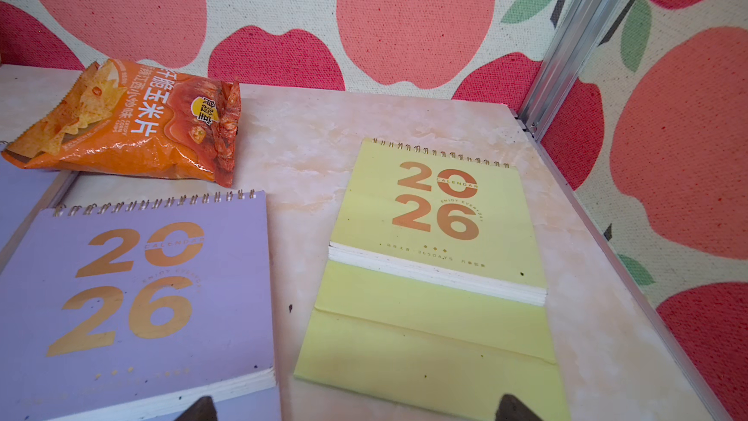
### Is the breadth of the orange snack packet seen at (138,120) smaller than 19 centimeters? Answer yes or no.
yes

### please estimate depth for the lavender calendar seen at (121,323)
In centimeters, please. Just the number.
16.2

